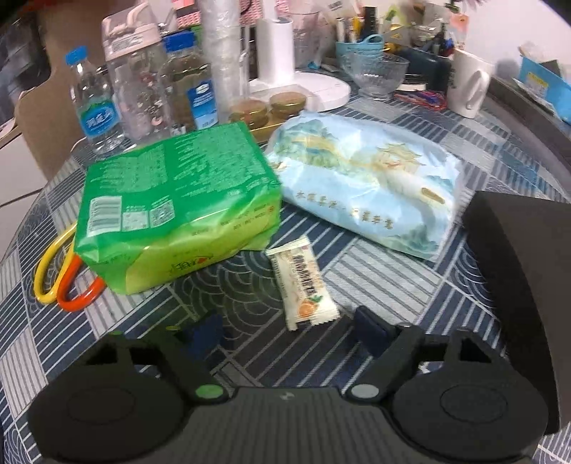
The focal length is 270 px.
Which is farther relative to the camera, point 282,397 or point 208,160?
point 208,160

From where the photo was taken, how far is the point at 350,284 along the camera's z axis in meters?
0.18

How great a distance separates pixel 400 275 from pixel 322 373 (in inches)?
3.55

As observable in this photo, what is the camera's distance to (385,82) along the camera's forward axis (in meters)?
0.35

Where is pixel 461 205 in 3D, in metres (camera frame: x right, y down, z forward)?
(0.177, -0.045, 0.225)

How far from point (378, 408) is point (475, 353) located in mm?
50

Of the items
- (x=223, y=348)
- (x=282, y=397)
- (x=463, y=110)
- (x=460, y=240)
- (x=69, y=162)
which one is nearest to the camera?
(x=282, y=397)

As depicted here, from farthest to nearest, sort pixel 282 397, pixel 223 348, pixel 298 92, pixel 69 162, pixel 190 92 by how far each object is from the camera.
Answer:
pixel 69 162 → pixel 298 92 → pixel 190 92 → pixel 223 348 → pixel 282 397

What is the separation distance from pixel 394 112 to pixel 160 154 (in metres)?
0.34

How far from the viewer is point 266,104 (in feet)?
0.91

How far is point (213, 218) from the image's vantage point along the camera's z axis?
5.75 inches

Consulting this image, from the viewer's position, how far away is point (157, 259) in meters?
0.14

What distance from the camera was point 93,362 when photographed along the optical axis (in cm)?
6.9

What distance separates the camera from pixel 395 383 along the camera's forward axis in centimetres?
6.6

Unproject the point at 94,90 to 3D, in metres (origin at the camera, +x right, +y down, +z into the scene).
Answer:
(-0.266, -0.221, 0.245)

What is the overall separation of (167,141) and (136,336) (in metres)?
0.15

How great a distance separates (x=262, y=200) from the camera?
0.497ft

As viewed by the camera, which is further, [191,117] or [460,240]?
[191,117]

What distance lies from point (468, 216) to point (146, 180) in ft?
0.85

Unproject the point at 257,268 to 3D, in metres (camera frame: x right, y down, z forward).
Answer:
(-0.021, 0.013, 0.189)

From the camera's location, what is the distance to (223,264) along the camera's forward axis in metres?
0.19

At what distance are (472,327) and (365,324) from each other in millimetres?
102

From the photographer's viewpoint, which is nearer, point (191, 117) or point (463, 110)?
point (191, 117)
